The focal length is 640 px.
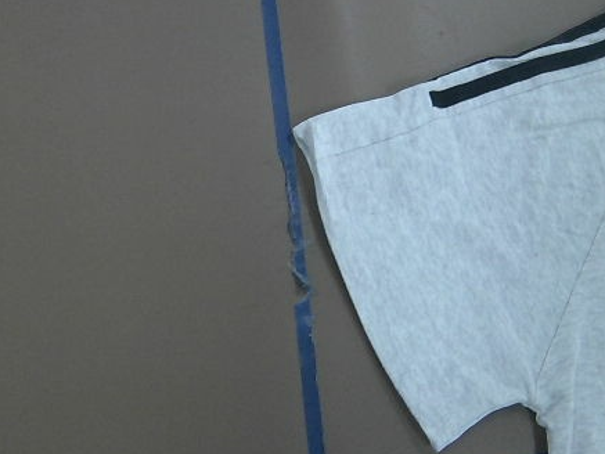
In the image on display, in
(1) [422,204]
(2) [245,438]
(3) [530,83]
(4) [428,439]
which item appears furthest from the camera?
(3) [530,83]

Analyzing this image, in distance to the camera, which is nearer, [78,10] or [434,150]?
[78,10]

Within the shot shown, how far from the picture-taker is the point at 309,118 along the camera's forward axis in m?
0.41

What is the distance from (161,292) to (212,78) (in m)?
0.14

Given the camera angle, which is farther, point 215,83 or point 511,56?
point 511,56

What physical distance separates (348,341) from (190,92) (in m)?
0.18

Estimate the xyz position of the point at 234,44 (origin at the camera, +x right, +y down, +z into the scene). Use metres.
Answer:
(-0.043, -0.115, 0.404)

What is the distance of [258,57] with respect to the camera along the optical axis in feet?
1.33

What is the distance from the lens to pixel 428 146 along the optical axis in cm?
42.5

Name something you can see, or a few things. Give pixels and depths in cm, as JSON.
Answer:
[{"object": "spread sleeve", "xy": [471, 253], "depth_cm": 42.3}]

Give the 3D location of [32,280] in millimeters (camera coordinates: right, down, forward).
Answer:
(-147, 29, 344)

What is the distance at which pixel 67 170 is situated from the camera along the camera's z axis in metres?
0.36

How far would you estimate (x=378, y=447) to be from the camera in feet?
1.25

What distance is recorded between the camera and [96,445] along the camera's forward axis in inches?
13.30

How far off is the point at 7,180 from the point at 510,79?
333mm

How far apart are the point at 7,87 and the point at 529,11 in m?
0.36

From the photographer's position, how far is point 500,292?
0.42 metres

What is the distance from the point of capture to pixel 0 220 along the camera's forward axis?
34.5cm
